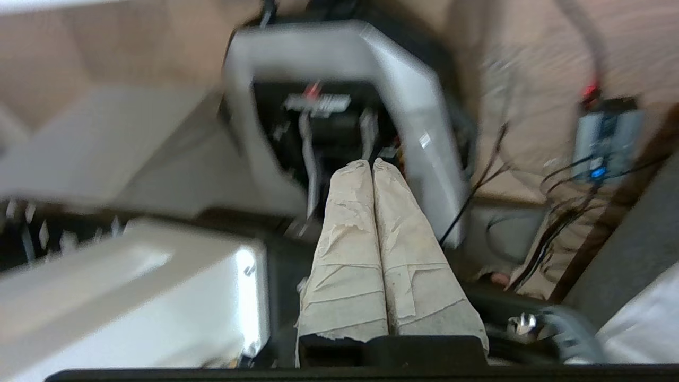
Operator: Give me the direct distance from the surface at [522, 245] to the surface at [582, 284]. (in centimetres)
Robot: 19.5cm.
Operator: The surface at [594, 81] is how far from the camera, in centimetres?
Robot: 68.1cm.
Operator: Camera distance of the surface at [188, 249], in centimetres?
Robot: 36.4cm.
